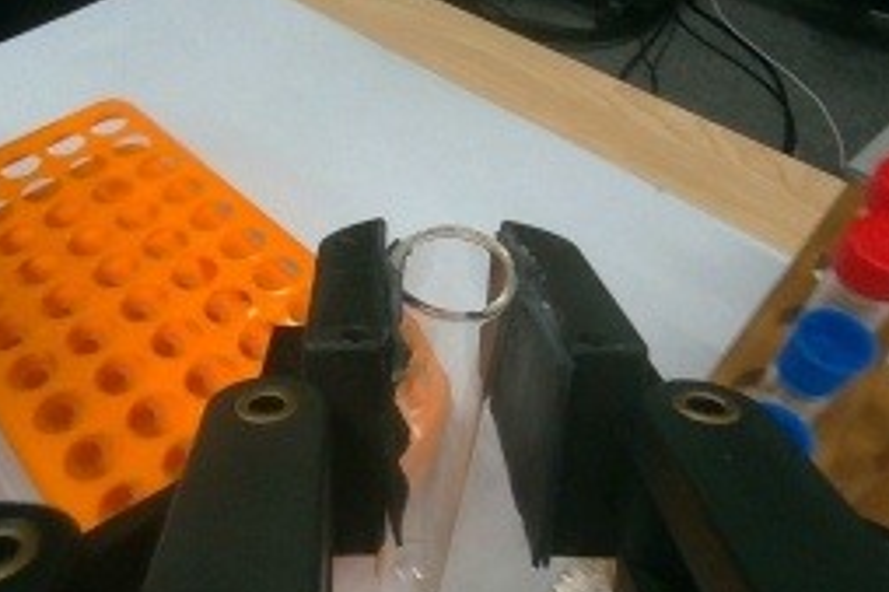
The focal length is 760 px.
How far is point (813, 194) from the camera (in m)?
0.40
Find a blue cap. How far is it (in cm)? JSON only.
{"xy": [827, 352], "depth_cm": 16.3}
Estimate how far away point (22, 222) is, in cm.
31.5
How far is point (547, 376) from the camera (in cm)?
8.0
